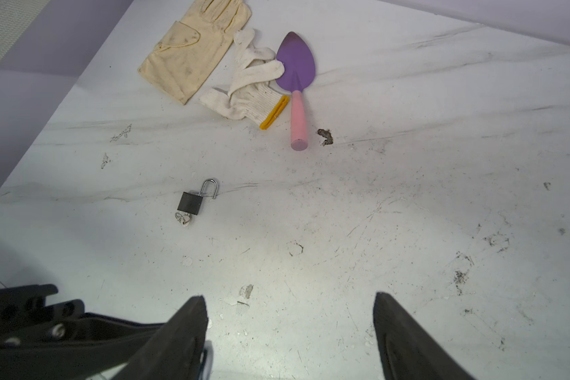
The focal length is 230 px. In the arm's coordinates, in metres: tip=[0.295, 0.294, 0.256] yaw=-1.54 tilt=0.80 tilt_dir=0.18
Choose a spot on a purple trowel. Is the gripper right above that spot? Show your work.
Purple trowel: at (297, 70)
Spot straight below the gripper: (312, 271)
Gap right in the image ≈ -0.012 m
Gap up in the image ≈ 0.307 m
Image right, in the arm's axes = (cos(yaw), sin(yaw)) = (cos(-1.54), sin(-1.54)) = (0.031, -1.000)
Image up, in the arm's axes = (-sin(yaw), cos(yaw)) = (1.000, 0.031)
Move = gap right * image right + gap up * image up = -0.012 * (0.031, -1.000) + 0.307 * (1.000, 0.031) = (0.307, 0.022) m
Target = tip + move = (0.295, 0.294) + (0.307, 0.022) = (0.602, 0.316) m
Length of the move = sqrt(0.307^2 + 0.022^2) = 0.308 m
Lined up (within 0.02 m)? 0.308 >= 0.02, so no
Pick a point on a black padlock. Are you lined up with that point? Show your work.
Black padlock: at (192, 204)
Spot straight below the gripper: (312, 271)
Gap right in the image ≈ -0.182 m
Gap up in the image ≈ 0.093 m
Image right, in the arm's axes = (cos(yaw), sin(yaw)) = (cos(-1.54), sin(-1.54)) = (0.031, -1.000)
Image up, in the arm's axes = (-sin(yaw), cos(yaw)) = (1.000, 0.031)
Move = gap right * image right + gap up * image up = -0.182 * (0.031, -1.000) + 0.093 * (1.000, 0.031) = (0.087, 0.185) m
Target = tip + move = (0.295, 0.294) + (0.087, 0.185) = (0.382, 0.479) m
Length of the move = sqrt(0.087^2 + 0.185^2) = 0.204 m
Lined up (within 0.02 m)? 0.204 >= 0.02, so no
